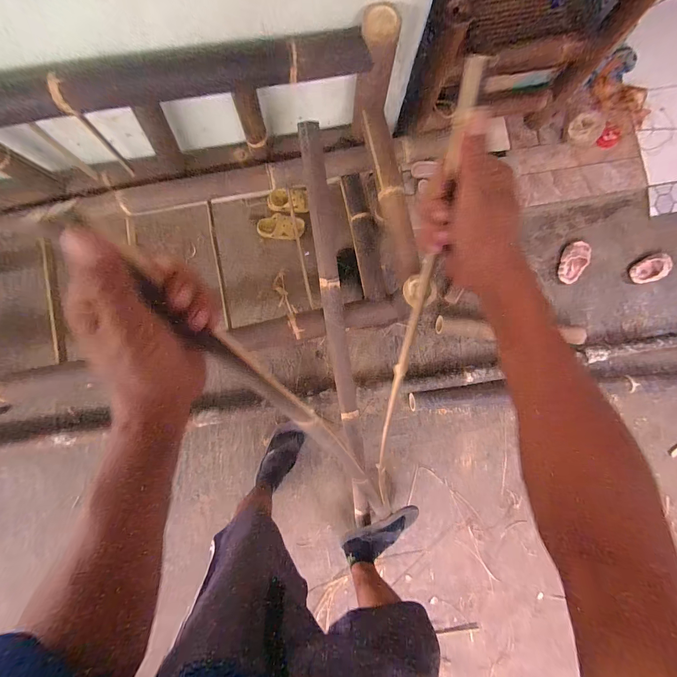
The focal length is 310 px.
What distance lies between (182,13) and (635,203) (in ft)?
5.530

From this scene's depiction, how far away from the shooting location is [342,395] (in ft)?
2.973

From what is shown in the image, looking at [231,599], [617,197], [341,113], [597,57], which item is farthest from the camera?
[617,197]

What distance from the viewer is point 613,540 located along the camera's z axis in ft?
0.769

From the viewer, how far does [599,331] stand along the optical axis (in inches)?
50.53

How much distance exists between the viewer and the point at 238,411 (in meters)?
1.132

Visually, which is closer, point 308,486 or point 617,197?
point 308,486

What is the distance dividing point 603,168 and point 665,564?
1.647m

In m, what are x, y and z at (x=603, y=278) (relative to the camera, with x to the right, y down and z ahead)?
(1.100, -0.248, 1.298)

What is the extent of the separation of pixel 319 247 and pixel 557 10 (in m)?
1.106

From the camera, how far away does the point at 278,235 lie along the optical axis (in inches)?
46.85

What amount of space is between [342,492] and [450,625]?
0.597 meters

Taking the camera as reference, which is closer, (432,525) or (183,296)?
(183,296)

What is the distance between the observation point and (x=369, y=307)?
116.5 centimetres

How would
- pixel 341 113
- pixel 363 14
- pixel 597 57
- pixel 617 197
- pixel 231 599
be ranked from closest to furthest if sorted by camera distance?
pixel 231 599 < pixel 363 14 < pixel 341 113 < pixel 597 57 < pixel 617 197

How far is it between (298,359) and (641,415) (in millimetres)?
1378

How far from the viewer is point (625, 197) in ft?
4.287

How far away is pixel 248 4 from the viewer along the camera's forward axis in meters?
0.667

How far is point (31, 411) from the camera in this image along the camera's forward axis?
1082 mm

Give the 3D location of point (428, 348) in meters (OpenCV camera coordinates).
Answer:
(0.352, 0.037, 1.220)

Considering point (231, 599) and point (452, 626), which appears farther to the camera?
point (452, 626)

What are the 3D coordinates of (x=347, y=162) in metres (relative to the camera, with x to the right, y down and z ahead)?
(0.027, -0.513, 0.915)

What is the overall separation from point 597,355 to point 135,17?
167.0cm
